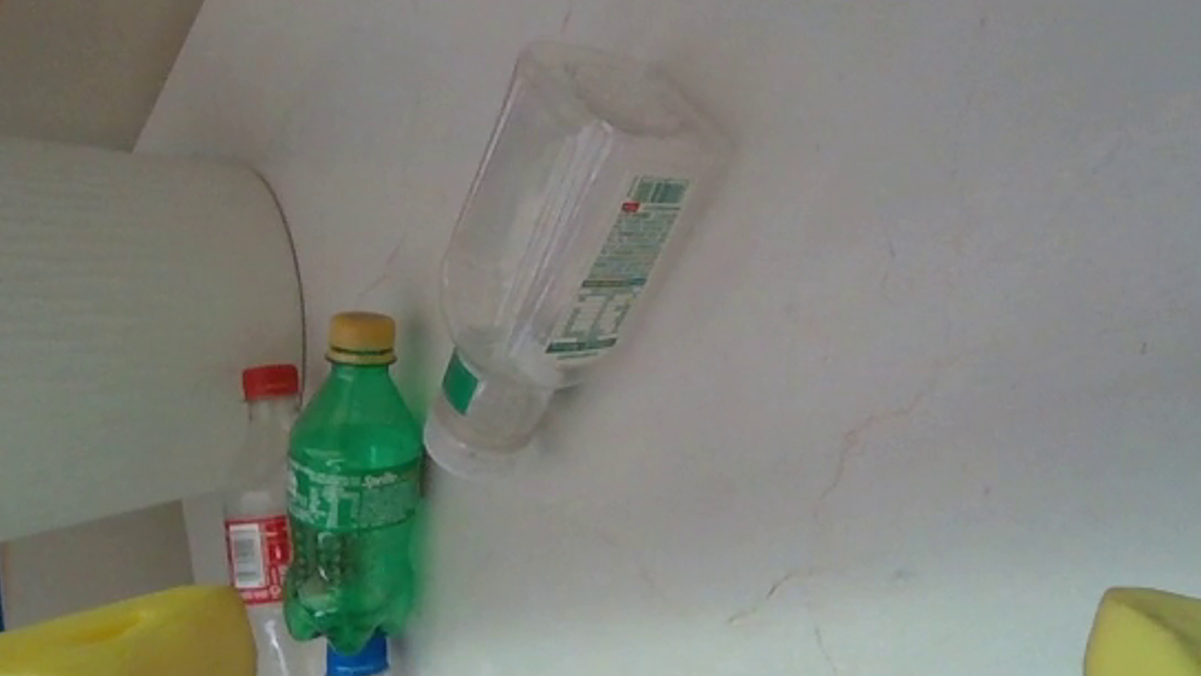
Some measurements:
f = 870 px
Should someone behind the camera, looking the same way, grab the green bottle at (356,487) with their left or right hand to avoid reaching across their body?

left

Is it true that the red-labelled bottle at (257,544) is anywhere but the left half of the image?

no

